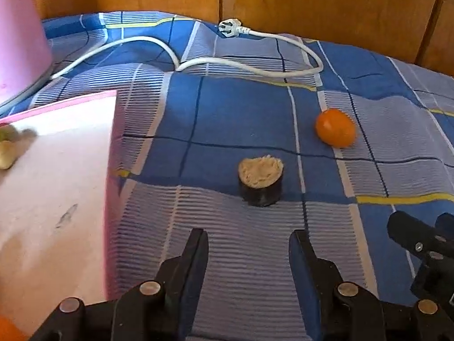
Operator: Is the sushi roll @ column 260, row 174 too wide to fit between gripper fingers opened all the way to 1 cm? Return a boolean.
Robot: true
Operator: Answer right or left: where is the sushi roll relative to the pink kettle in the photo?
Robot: right
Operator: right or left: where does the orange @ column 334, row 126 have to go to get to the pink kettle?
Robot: left
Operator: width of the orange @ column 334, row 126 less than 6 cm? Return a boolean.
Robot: true
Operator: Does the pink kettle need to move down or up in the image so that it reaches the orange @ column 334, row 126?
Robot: down
